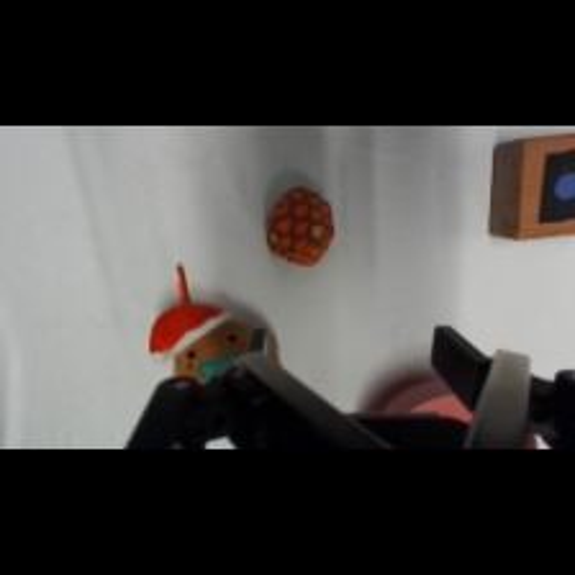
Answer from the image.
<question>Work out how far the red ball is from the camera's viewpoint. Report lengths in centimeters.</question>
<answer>Maybe 25.9 cm.</answer>
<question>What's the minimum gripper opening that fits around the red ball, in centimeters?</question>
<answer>That'd be about 5.7 cm.</answer>
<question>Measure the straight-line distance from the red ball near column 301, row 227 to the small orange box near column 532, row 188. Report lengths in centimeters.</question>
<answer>Roughly 21.2 cm in a straight line.</answer>
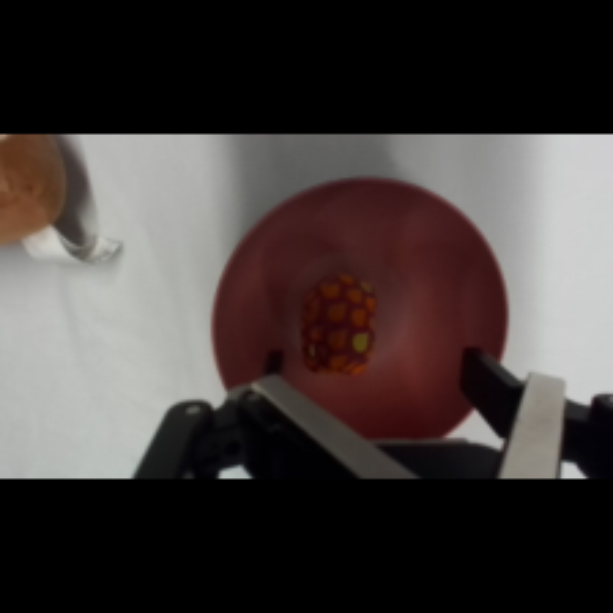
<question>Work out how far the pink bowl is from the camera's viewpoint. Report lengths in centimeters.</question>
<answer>Maybe 22.3 cm.</answer>
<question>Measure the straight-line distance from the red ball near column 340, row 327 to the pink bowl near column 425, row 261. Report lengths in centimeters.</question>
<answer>Roughly 7.9 cm in a straight line.</answer>
